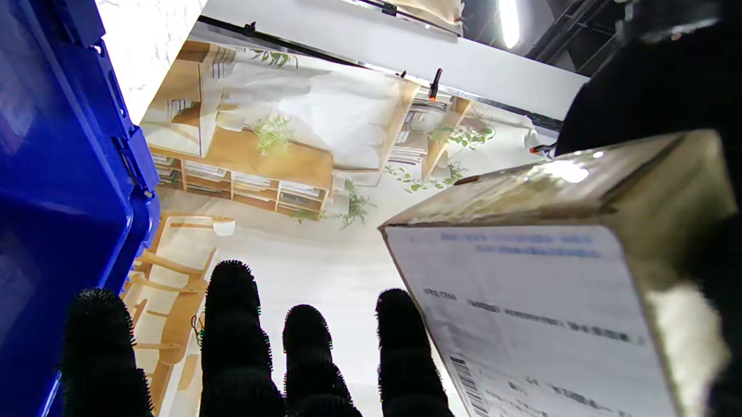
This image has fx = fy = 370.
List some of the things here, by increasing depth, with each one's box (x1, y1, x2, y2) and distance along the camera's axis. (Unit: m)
1. wooden bookshelf: [150, 129, 334, 216]; 1.023 m
2. wooden bookshelf: [421, 96, 472, 181]; 1.274 m

